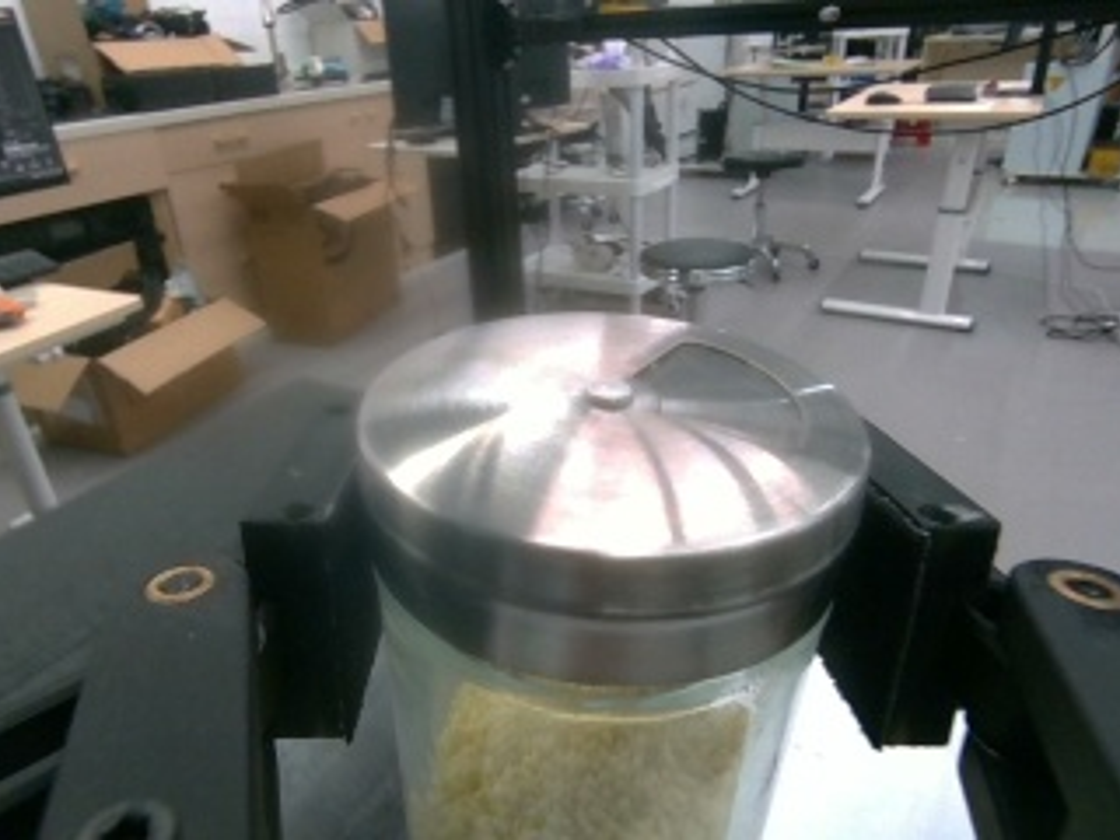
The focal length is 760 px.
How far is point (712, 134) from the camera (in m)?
5.06
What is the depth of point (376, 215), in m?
2.69
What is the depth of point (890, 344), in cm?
248.1
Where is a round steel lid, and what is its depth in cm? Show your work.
Position in the image: (614, 463)
Edges: (369, 500), (859, 500)
Apparent span = 859 - 369 = 490 px
True span ≈ 4.6 cm
Distance = focal length * true span / apparent span = 760 * 4.6 / 490 = 7.1 cm
